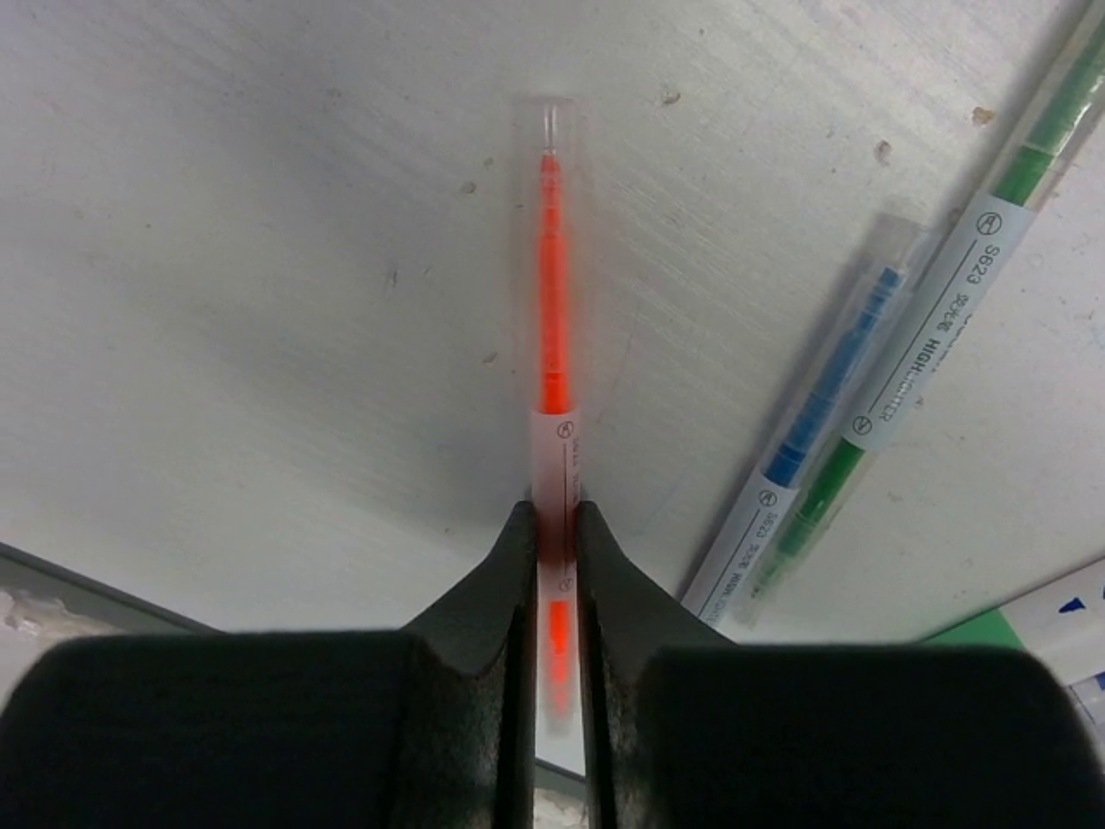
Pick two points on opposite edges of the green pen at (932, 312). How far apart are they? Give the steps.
Actual span ≈ 1.0 cm
Edge pixels: (913, 301), (960, 330)
Apparent span = sqrt((960 - 913)^2 + (330 - 301)^2) = 55 px
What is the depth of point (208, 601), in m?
0.17
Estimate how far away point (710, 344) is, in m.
0.13
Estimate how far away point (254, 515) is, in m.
0.15
